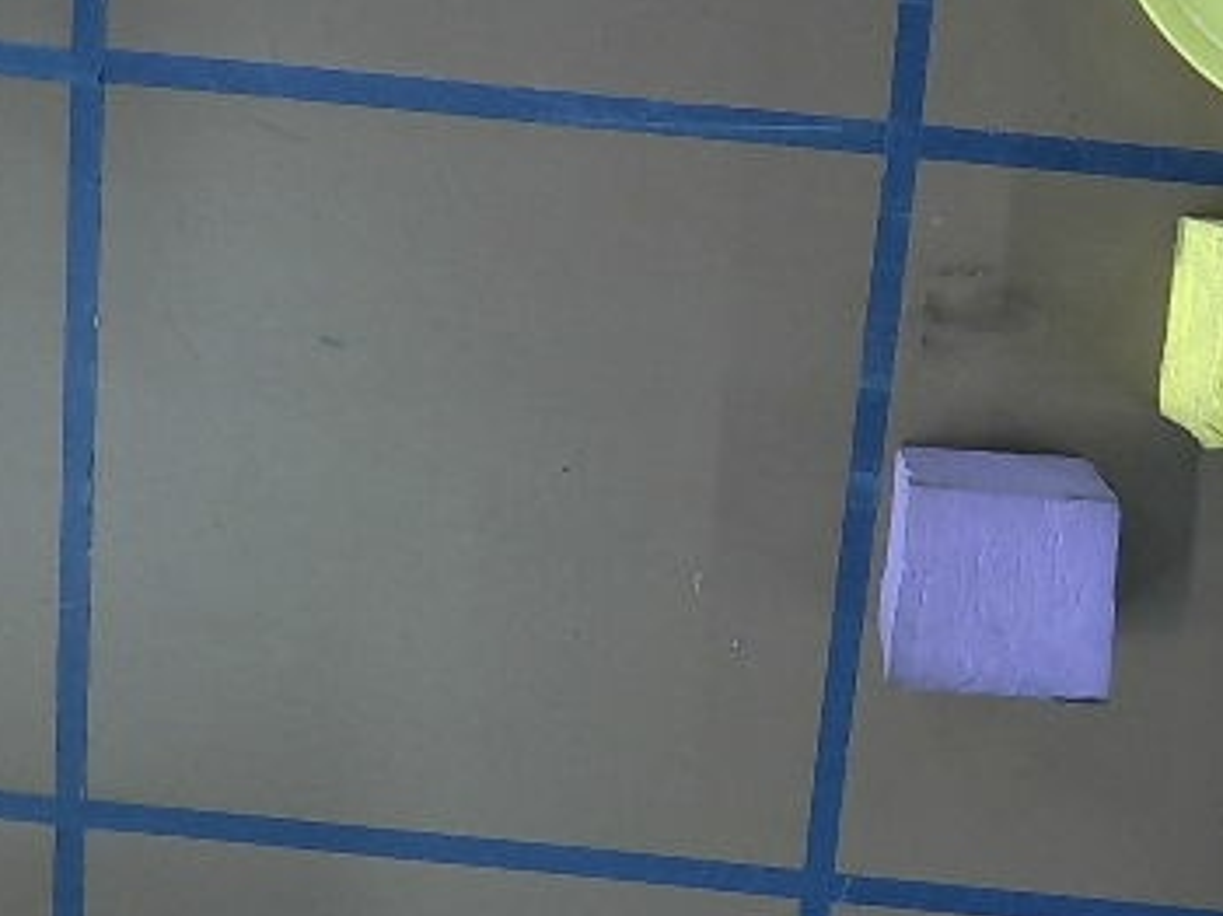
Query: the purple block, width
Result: 2.4 in
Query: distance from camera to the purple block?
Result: 17.2 in
